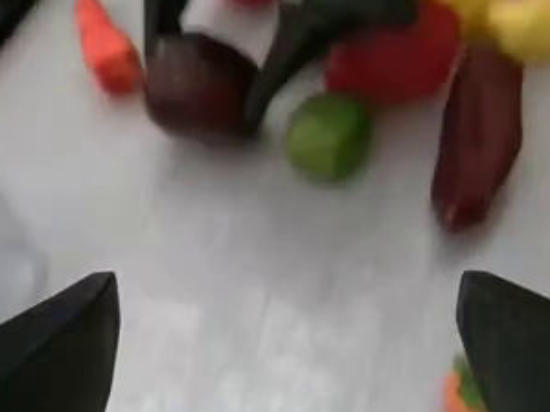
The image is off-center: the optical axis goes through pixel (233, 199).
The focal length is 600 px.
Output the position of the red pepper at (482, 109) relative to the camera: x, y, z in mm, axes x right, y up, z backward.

[131, 47, -314]

